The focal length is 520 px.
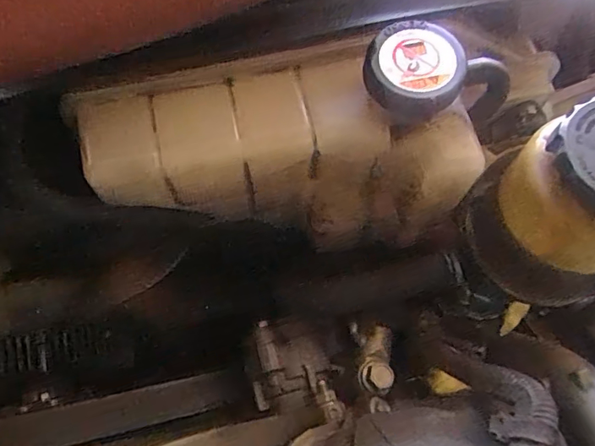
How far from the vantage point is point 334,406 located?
35.2 cm

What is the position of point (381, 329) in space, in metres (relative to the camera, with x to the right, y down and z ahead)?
(0.060, 0.076, 0.370)

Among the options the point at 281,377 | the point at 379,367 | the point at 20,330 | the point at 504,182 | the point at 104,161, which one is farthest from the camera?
the point at 20,330

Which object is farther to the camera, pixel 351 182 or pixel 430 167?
pixel 351 182

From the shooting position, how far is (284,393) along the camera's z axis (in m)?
0.39

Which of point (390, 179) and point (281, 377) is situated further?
point (281, 377)

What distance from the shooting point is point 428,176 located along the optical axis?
0.931ft

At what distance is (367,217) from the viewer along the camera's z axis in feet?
1.09

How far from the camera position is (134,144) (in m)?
0.26

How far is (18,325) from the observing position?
1.428 ft

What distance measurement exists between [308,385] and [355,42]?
0.24 metres

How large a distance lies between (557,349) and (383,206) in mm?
229

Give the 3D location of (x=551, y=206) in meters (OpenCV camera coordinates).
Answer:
(0.128, -0.008, 0.260)

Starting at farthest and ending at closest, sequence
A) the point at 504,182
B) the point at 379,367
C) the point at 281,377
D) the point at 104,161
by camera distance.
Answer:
the point at 281,377 > the point at 379,367 > the point at 504,182 > the point at 104,161

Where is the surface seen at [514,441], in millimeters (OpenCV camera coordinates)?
(105, 106, 250)

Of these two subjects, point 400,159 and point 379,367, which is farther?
point 379,367

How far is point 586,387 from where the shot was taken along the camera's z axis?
0.39m

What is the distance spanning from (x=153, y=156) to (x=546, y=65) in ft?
0.85

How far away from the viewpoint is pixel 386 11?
11.02 inches

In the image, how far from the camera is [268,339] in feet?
1.30

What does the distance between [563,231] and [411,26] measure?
129mm

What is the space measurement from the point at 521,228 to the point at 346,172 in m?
0.10
